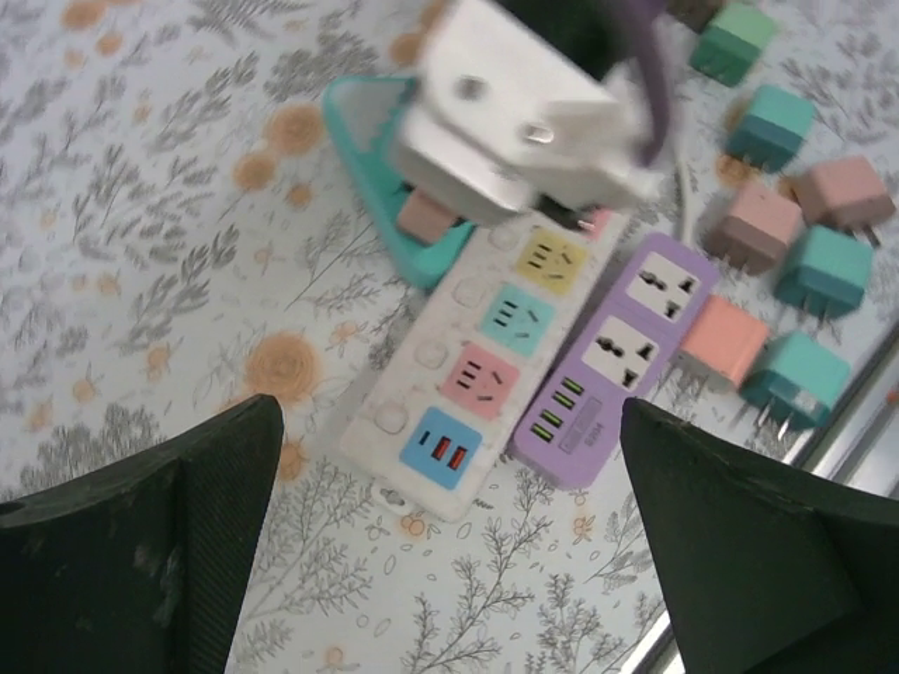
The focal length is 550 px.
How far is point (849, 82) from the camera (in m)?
0.400
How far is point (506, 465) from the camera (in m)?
0.322
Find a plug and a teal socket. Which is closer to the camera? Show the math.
Plug: at (426, 218), depth ≈ 29.1 cm
Teal socket: at (363, 129), depth ≈ 33.5 cm
Comparison: 29.1 < 33.5
Answer: plug
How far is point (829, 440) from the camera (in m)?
0.327
